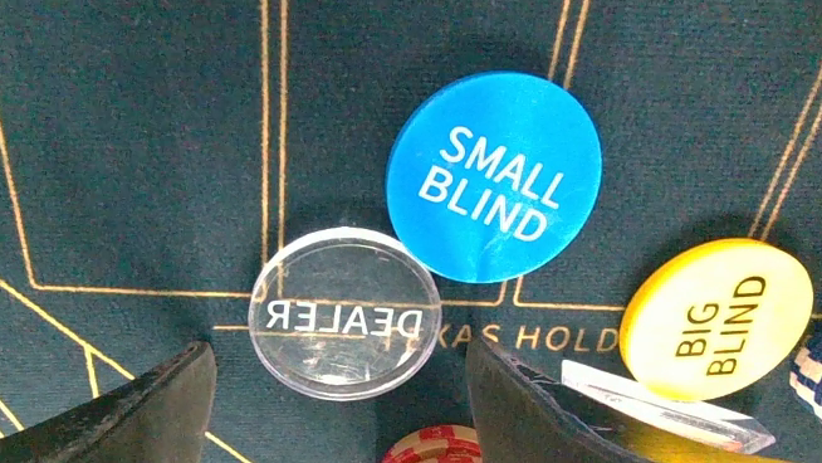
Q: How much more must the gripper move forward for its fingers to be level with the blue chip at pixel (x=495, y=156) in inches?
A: 0.7
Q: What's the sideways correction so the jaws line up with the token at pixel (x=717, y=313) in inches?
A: right 4.1
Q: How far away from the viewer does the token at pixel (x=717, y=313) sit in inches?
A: 5.7
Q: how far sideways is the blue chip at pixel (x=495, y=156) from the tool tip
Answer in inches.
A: right 1.4
